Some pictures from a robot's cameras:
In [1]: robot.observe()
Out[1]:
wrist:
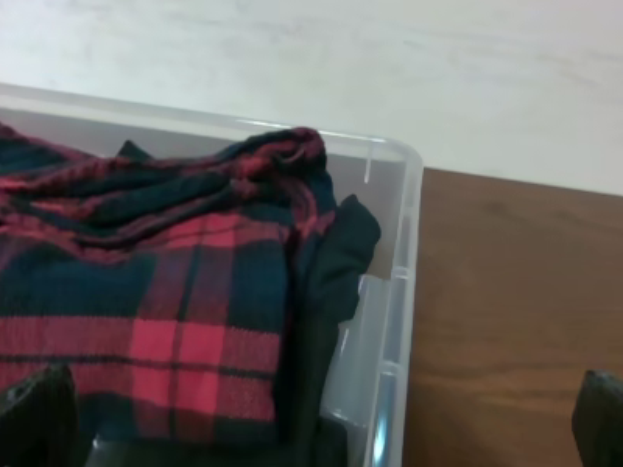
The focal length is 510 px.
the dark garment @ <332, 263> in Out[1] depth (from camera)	23 centimeters
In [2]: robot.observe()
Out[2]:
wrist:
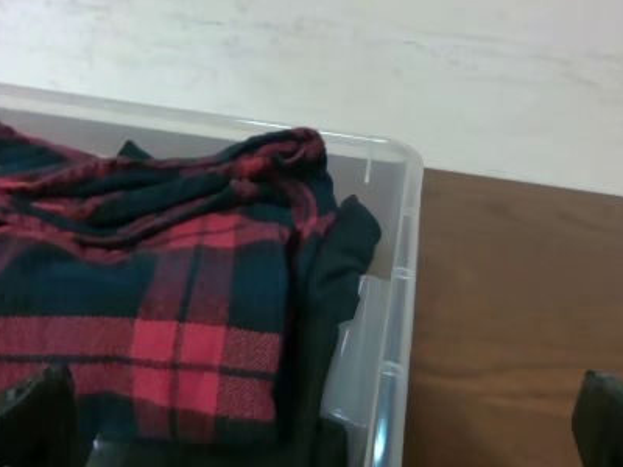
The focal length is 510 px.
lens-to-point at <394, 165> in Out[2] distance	30 centimeters
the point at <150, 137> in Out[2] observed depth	33 centimeters
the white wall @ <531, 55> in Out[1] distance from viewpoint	53 centimeters
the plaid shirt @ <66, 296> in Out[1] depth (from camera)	17 centimeters
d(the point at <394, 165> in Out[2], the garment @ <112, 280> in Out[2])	18 centimeters
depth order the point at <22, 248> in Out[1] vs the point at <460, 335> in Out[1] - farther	The point at <460, 335> in Out[1]
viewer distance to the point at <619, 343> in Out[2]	36 centimeters
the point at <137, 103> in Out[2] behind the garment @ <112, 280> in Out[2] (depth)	46 centimeters
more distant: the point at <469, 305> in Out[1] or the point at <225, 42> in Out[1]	The point at <225, 42> in Out[1]
